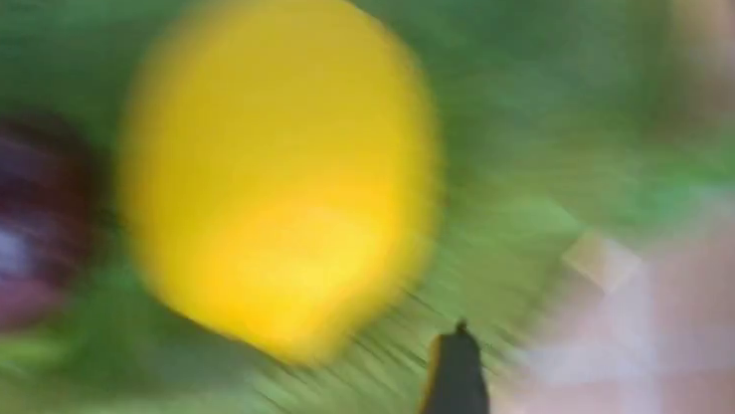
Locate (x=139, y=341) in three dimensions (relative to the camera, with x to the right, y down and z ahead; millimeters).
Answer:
(-60, 35, 237)

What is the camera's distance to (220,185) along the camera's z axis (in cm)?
18.4

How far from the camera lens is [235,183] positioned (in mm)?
183

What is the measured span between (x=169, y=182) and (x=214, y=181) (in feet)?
0.038

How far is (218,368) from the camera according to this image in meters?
0.233

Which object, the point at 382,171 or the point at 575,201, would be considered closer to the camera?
the point at 382,171

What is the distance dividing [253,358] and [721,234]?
0.125 meters

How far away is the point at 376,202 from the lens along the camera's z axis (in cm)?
18.3

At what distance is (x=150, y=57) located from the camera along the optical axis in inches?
9.79

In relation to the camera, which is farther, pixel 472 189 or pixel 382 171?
pixel 472 189

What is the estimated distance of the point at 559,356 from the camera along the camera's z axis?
0.779 feet

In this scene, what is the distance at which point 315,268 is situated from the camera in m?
0.182

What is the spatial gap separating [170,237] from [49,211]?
1.22 inches

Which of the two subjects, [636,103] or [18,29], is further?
[18,29]

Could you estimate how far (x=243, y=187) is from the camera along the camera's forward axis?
7.20 inches

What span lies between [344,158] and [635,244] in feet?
0.311

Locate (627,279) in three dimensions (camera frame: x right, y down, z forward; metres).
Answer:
(0.068, 0.019, 0.237)

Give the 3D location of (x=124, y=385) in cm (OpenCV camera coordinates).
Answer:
(-6.3, 4.6, 23.4)

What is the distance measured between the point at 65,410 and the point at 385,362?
0.271ft

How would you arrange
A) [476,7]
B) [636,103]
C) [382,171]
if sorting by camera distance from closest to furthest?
1. [382,171]
2. [636,103]
3. [476,7]

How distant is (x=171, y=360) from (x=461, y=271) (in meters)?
0.079

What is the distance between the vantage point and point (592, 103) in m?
0.224

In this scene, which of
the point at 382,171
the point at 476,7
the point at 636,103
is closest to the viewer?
the point at 382,171
